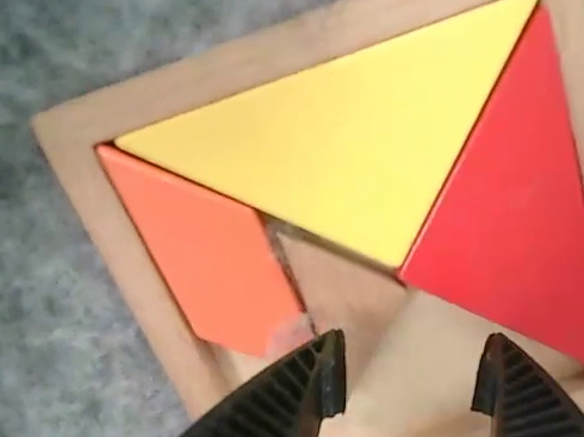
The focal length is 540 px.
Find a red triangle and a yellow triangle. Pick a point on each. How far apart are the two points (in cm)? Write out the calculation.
Red triangle: pixel (505, 249), depth ≈ 13.9 cm
Yellow triangle: pixel (341, 148), depth ≈ 12.6 cm
Gap in the image plane ≈ 4.8 cm
Depth gap = 13.9 − 12.6 = 1.3 cm
Distance = √(gap in the image plane² + depth gap²) = √(4.8² + 1.3²) = 5.0 cm
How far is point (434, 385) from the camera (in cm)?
16.0
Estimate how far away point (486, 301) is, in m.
0.14
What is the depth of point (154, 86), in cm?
12.1
